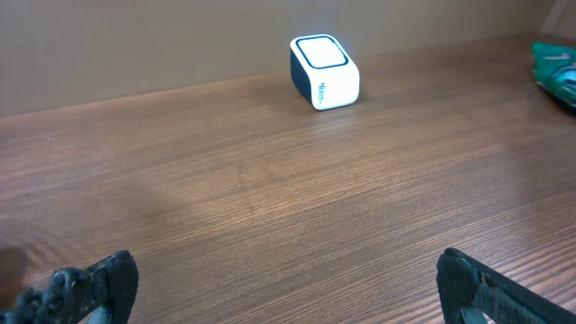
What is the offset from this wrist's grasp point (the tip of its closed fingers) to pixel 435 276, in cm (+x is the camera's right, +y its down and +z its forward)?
(12.8, 6.5, 15.7)

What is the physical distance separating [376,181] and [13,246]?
0.386m

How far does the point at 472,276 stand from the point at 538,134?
47.3cm

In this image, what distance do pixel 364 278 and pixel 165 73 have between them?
0.498m

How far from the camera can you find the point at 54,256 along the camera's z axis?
0.275 meters

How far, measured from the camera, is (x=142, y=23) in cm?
48.8

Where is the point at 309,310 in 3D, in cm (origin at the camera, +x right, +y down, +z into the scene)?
(1.6, 11.8, 23.2)

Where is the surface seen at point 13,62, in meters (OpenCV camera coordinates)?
(-0.435, -0.158, 0.457)

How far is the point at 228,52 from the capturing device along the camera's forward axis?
0.567m

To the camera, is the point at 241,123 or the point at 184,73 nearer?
the point at 241,123

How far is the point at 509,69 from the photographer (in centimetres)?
61.6

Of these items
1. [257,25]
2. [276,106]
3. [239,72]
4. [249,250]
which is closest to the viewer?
[249,250]

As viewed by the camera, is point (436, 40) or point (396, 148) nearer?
point (396, 148)

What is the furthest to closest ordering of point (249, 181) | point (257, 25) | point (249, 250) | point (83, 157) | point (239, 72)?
point (239, 72) → point (257, 25) → point (83, 157) → point (249, 181) → point (249, 250)

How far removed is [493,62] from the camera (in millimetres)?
650

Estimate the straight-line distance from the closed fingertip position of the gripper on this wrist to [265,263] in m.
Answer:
0.181

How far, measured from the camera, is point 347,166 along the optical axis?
372mm

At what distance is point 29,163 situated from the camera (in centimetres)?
39.0

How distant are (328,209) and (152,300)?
0.184m

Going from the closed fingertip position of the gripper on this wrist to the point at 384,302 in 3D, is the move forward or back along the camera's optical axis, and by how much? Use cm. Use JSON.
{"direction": "forward", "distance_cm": 14.0}

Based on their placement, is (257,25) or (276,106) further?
(257,25)

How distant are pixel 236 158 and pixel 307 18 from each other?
0.361 meters

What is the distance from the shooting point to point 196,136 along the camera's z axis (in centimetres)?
43.3

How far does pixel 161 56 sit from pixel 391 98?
0.422 meters

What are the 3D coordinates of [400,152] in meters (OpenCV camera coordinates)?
(0.149, -0.014, 0.392)

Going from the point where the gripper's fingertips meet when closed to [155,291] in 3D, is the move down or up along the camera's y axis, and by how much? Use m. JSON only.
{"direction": "down", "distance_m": 0.075}

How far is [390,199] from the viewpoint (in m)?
0.325
